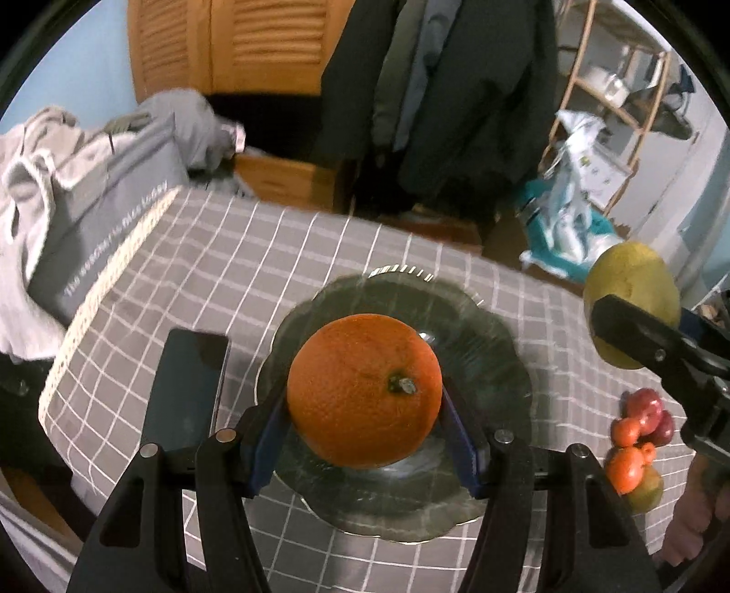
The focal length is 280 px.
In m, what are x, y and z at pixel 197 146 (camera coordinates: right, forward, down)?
(-0.375, 0.472, -0.365)

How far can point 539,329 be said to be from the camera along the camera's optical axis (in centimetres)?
29.7

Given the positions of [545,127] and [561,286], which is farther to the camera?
[561,286]

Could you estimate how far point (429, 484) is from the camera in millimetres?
214

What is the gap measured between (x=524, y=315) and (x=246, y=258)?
347 millimetres

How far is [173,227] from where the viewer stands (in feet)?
1.002

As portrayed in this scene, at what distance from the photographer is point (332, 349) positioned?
9.2 cm

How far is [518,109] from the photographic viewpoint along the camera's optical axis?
386mm

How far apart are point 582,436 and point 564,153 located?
1.550 ft

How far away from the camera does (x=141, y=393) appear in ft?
0.681

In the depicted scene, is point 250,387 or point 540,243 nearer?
point 250,387

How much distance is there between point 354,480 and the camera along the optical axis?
209 mm

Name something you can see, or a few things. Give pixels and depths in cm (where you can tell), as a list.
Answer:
- glass plate [484,338]
- checked desk [219,256]: 30.4 cm

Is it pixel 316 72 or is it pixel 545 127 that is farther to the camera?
pixel 316 72

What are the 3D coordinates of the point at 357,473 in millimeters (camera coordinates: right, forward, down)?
(-6, 213, 145)

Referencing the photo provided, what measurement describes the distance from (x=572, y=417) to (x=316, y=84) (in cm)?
74.2

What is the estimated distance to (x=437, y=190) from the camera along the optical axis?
50.8 cm

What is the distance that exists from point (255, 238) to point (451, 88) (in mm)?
380
